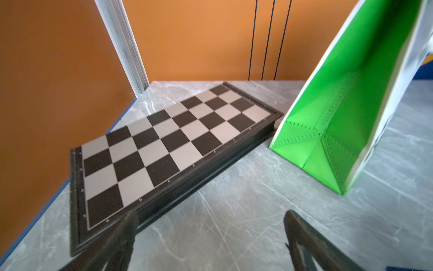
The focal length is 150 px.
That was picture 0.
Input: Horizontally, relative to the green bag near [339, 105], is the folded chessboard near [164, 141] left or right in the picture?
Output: left
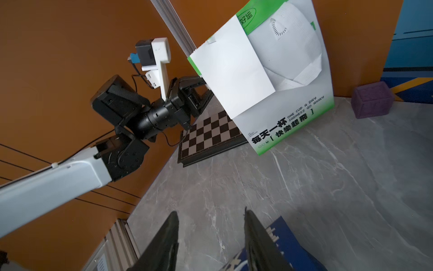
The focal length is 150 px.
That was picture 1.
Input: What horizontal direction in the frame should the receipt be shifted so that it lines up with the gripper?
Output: left
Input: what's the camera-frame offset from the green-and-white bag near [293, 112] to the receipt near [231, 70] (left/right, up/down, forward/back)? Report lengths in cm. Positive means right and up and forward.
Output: [-12.9, +6.0, -4.8]
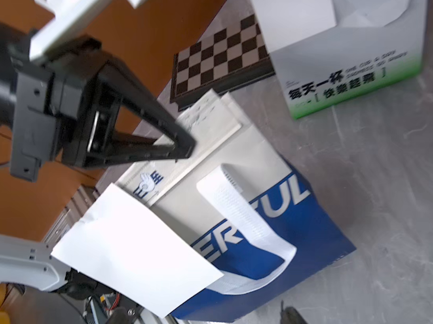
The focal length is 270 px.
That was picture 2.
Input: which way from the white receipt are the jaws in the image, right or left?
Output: right
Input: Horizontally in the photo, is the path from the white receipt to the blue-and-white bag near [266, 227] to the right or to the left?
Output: right
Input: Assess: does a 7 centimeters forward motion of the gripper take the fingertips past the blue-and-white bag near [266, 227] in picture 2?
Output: No
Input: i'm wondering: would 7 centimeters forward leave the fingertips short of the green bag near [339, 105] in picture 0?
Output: Yes
